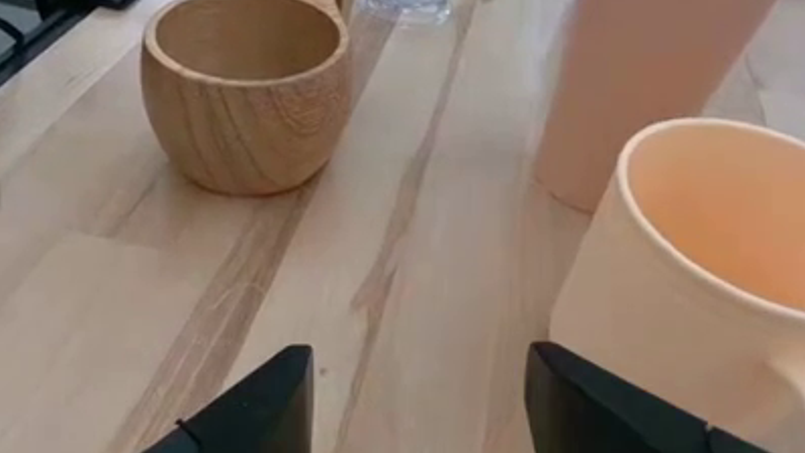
Operator: If a crop mistakenly cut the cup out of the photo, which half was removed, left or right?
Robot: right
Operator: If the left side of the image is trimmed away right up to the gripper, is the cup removed?
Robot: no
